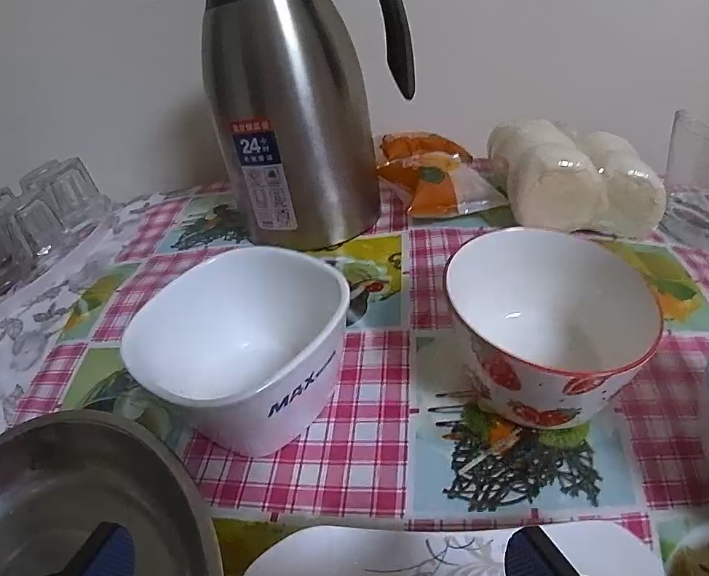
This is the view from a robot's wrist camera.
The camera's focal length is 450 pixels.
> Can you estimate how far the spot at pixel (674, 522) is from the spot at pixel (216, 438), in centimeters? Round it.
23 cm
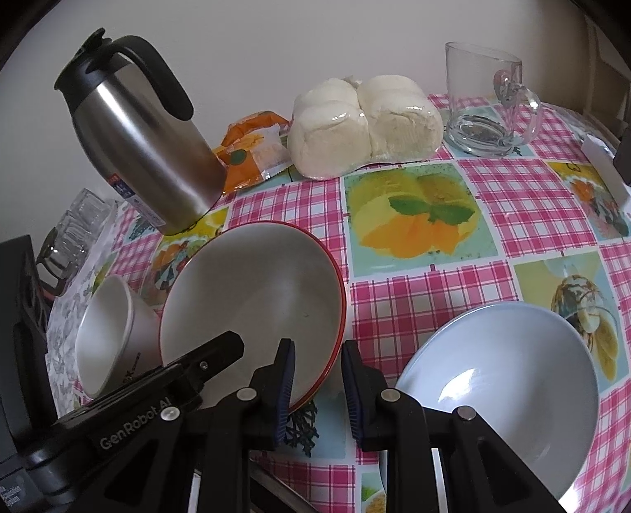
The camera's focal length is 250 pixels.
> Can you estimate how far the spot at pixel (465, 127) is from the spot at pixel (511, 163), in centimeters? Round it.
6 cm
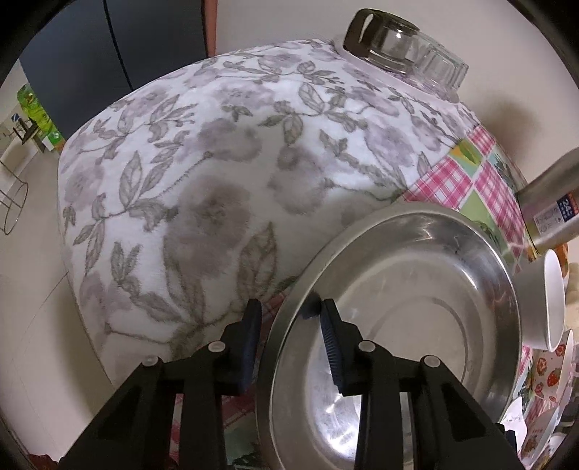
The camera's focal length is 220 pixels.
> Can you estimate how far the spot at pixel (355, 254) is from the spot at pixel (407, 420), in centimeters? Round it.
13 cm
